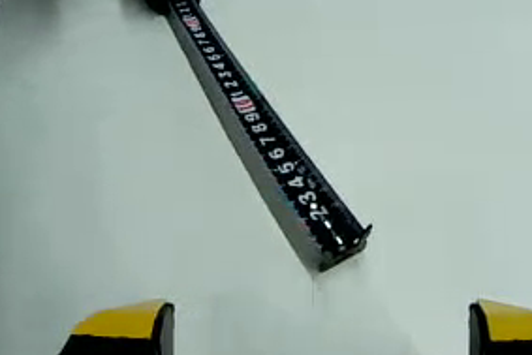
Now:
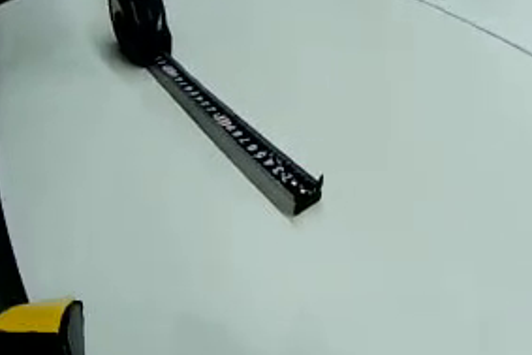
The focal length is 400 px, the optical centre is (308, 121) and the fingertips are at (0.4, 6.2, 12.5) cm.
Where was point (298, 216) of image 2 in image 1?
[326, 273]
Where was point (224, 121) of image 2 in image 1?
[245, 105]
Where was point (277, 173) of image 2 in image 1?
[305, 203]
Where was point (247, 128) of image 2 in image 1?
[273, 121]
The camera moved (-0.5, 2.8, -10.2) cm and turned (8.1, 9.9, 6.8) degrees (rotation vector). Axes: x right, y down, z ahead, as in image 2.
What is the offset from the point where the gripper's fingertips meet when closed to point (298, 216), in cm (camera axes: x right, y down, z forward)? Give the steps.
In image 1: (326, 273)
Lens distortion: small
Without the rotation = (326, 273) rotated by (-8.1, -9.9, -6.8) degrees = (278, 343)
Parallax in y = 343 - 216 = 127 px
Pixels from centre = 343 - 121 = 222 px
Depth = (focal length × move down - pixels from centre × move ahead) / parallax = (400 × 2.8 - 222 × (-10.2)) / 127 = (1120 - (-2264.4)) / 127 = 3384.4 / 127 = 26.6 cm
Right of the camera ≈ -0.7 cm
Down from the camera ≈ 6.5 cm
From the fingertips = (right, down, depth) - fingertips = (-0.7, 6.5, 26.6) - (0.4, 6.2, 12.5) = (-1.1, 0.3, 14.1) cm
Is that point where the fingertips would close? no
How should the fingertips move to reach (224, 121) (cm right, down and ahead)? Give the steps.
In image 1: (245, 105)
Lens distortion: small
Without the rotation = (245, 105) rotated by (-8.1, -9.9, -6.8) degrees = (173, 174)
Parallax in y = 174 - 121 = 53 px
Pixels from centre = 174 - 121 = 53 px
Depth = (focal length × move down - pixels from centre × move ahead) / parallax = (400 × 2.8 - 53 × (-10.2)) / 53 = (1120 - (-540.6)) / 53 = 1660.6 / 53 = 31.3 cm
Right of the camera = (x - centre x) × depth / focal length = (224 - 308) × 31.3 / 400 = -6.6 cm
Down from the camera = (y - centre y) × depth / focal length = (121 - 121) × 31.3 / 400 = 0.0 cm
From the fingertips = (right, down, depth) - fingertips = (-6.6, 0.0, 31.3) - (0.4, 6.2, 12.5) = (-7.0, -6.2, 18.8) cm
Is that point where the fingertips would close? no
